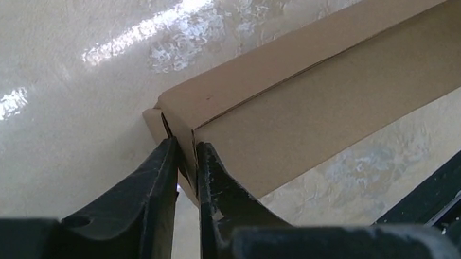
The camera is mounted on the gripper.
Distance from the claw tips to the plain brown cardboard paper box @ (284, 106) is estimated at 50 mm.
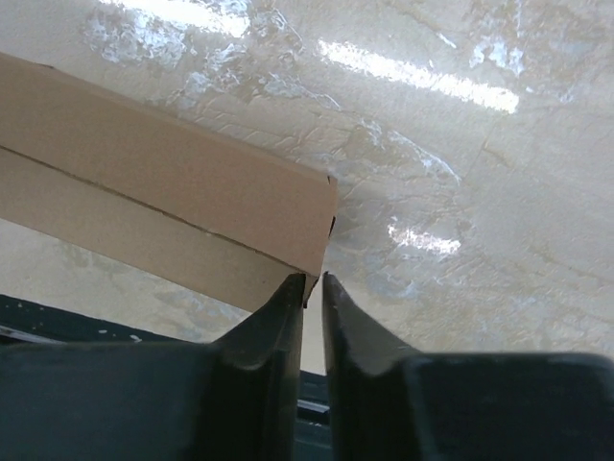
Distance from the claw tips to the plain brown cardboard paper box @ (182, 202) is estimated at 59 mm.
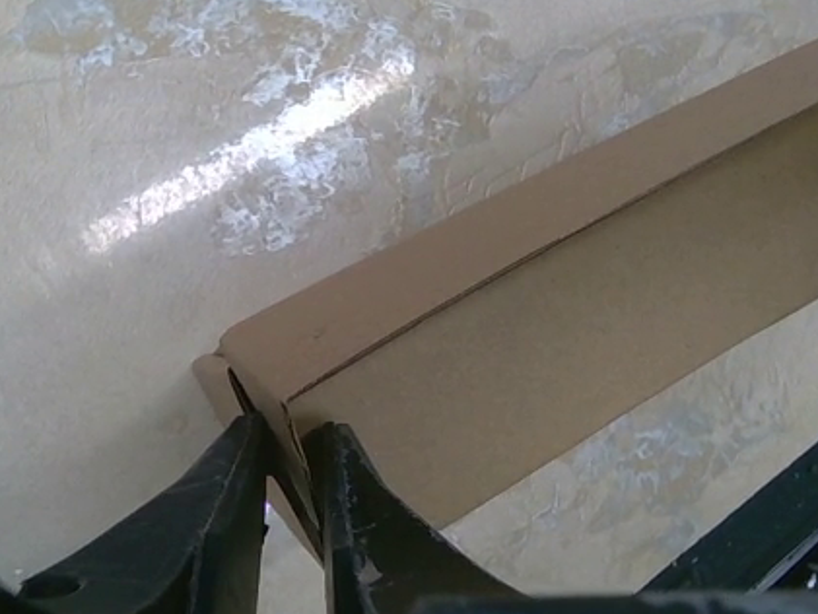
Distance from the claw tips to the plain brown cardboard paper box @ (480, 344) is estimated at 46 mm.
